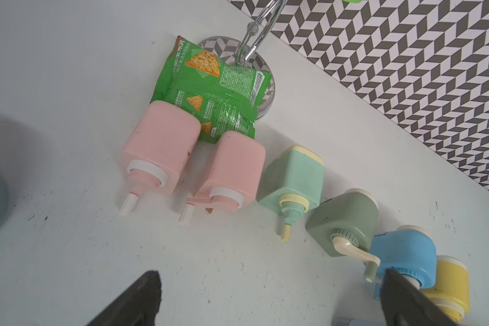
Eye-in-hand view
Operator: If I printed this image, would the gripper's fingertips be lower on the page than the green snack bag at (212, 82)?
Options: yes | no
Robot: yes
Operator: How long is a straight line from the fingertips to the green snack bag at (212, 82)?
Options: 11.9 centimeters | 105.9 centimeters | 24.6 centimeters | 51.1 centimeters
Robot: 24.6 centimeters
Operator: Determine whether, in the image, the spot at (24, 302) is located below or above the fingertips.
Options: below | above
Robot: below
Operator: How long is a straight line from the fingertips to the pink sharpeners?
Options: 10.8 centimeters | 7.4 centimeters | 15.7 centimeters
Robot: 15.7 centimeters
